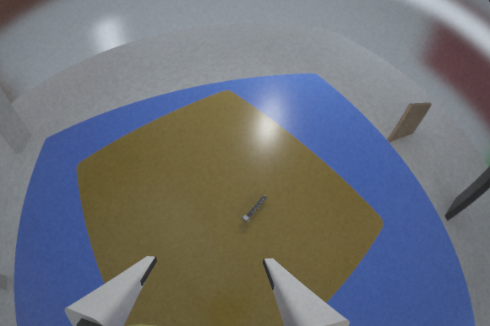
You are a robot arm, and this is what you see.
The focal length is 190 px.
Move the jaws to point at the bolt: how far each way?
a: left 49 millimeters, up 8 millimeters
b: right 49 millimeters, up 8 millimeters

b

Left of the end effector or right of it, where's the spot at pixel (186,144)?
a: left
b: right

a

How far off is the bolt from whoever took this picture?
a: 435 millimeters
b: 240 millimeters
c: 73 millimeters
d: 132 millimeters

b

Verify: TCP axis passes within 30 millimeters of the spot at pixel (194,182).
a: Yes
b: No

b

